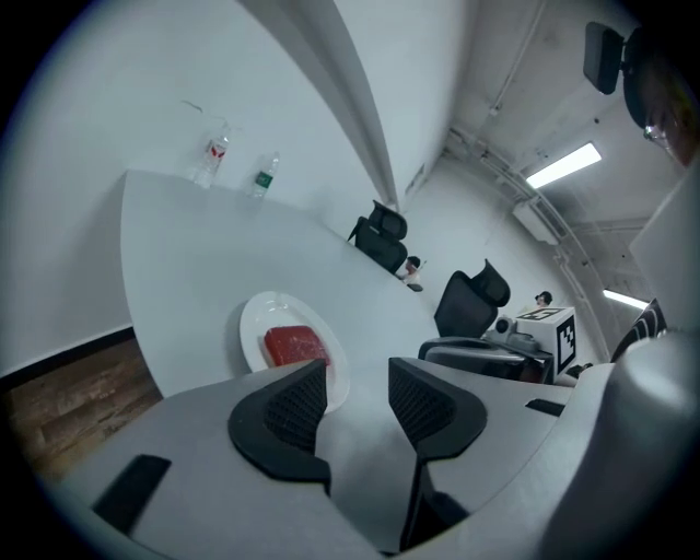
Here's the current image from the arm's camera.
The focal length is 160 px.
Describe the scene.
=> A gripper with black fingers reaches over a white table holding a white oval plate with a red item on it. Two clear plastic bottles stand farther back on the table. Black office chairs, a few people and bright ceiling lights are visible in the room.
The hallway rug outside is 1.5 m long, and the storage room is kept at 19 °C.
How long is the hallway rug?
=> 1.5 m.
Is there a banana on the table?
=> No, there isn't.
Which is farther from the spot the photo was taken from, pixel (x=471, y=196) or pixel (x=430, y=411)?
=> pixel (x=471, y=196)
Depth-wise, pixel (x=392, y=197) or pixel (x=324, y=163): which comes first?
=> pixel (x=324, y=163)
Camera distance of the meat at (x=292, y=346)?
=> 16.9cm
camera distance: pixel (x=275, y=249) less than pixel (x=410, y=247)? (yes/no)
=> yes
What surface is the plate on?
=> A white table.
